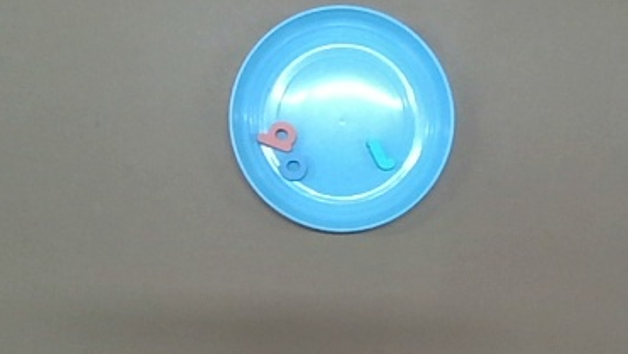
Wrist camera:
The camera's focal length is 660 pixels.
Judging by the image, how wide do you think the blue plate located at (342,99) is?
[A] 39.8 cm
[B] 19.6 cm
B
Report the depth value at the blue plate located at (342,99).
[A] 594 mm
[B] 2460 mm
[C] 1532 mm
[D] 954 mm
A
